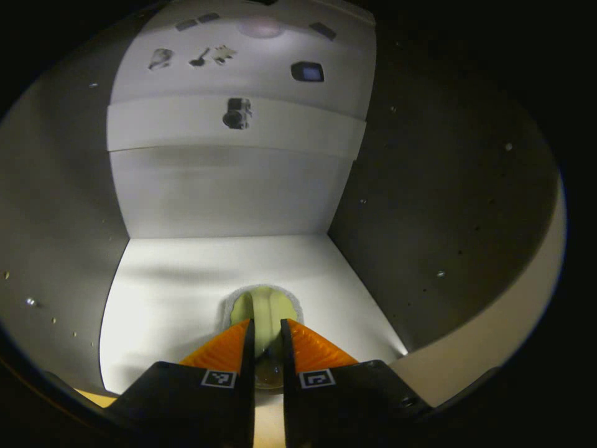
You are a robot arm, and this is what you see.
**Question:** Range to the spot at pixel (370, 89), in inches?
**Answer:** About 9 inches.

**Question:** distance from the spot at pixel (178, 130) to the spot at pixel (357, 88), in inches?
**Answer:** About 10 inches.

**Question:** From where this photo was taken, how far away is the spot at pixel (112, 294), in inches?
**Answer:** About 6 inches.

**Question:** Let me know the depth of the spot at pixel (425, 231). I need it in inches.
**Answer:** About 7 inches.

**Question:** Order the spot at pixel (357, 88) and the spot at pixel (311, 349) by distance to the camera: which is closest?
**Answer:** The spot at pixel (311, 349).

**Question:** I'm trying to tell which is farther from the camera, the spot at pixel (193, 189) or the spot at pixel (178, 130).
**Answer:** The spot at pixel (193, 189).

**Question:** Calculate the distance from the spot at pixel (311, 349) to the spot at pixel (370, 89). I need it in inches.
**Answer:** About 14 inches.

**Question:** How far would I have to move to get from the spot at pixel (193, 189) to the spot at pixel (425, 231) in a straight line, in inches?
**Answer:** About 11 inches.

